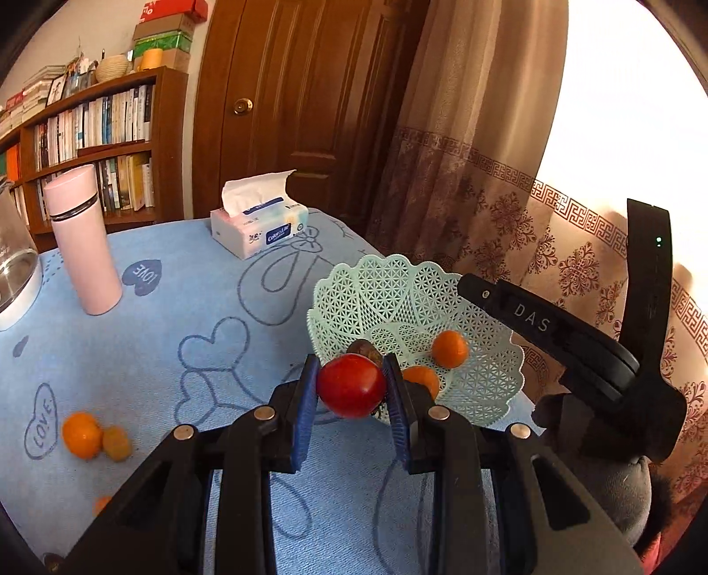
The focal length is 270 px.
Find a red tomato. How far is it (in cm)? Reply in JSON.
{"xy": [350, 384], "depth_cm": 10.2}
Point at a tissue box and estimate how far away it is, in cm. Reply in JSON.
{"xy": [259, 228], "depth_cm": 34.6}
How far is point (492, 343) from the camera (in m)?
0.266
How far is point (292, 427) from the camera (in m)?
0.072
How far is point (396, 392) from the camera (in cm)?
9.1
